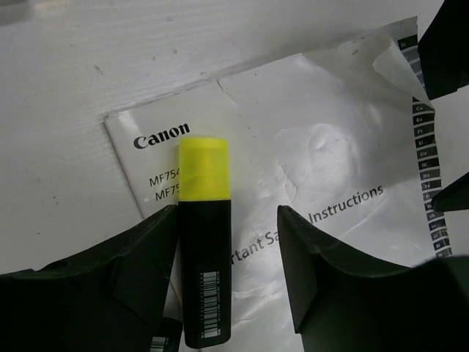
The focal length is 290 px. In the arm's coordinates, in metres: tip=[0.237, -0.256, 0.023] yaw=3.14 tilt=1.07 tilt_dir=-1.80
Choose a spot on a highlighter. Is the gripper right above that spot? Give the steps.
Highlighter: at (204, 243)
Going straight down, the gripper lands at: (225, 211)
Gap right in the picture ≈ -0.012 m
Gap up in the picture ≈ -0.016 m
Picture right, in the arm's axes = (cos(yaw), sin(yaw)) = (cos(3.14), sin(3.14)) = (-1.000, 0.002)
Picture up, in the arm's axes = (-sin(yaw), cos(yaw)) = (-0.002, -1.000)
Move = gap right · picture right + gap up · picture up = -0.012 · (-1.000, 0.002) + (-0.016) · (-0.002, -1.000) = (0.012, 0.016) m
Target = tip + move = (0.237, -0.256) + (0.012, 0.016) = (0.249, -0.240) m
Distance to move = √(0.012² + 0.016²) = 0.02000 m
Lined up (within 0.02 m)? 0.02000 ≥ 0.02, so no
